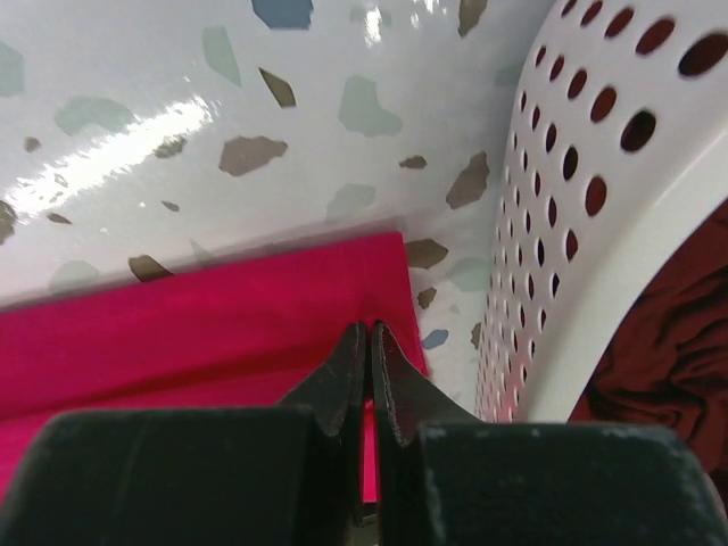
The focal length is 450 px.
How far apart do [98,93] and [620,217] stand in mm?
125

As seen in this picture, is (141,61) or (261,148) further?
(261,148)

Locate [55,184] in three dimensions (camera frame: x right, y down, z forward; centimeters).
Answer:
(-9.4, -2.8, 13.0)

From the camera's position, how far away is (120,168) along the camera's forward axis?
0.425ft

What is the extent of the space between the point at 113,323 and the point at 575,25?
166 mm

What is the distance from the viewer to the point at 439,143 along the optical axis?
0.459 feet

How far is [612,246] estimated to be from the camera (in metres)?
0.07

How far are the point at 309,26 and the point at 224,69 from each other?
0.081ft

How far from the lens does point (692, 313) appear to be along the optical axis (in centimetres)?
18.8

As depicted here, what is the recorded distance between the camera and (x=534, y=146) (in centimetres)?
10.5

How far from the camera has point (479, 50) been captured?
0.12 meters

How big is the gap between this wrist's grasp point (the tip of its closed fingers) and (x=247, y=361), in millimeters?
50

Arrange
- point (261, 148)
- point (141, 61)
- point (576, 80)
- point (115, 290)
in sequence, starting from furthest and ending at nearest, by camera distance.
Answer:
point (115, 290) → point (261, 148) → point (141, 61) → point (576, 80)

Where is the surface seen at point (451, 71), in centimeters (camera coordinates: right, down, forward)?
(2.2, -5.8, 12.4)

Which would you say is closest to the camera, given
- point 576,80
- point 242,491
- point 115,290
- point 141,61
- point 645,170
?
point 242,491

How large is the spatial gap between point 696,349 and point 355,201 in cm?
17.4

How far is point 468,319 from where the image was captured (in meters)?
0.21

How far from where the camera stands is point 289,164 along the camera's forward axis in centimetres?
13.7

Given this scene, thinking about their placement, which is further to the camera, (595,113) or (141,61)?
(141,61)

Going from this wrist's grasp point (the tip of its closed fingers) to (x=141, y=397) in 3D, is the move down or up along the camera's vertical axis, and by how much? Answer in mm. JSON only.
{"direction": "down", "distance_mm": 26}

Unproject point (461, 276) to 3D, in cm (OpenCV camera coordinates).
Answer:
(3.6, -0.1, 18.5)

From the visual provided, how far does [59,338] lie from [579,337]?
6.67 inches

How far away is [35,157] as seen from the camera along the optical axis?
12.3 centimetres

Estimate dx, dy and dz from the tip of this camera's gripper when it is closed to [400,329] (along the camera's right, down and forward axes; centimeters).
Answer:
(1.2, 0.1, 2.2)

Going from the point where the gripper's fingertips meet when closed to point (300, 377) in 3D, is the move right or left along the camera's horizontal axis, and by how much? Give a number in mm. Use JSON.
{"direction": "left", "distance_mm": 26}

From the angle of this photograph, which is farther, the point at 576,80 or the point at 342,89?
the point at 342,89

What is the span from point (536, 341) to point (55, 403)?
172 mm
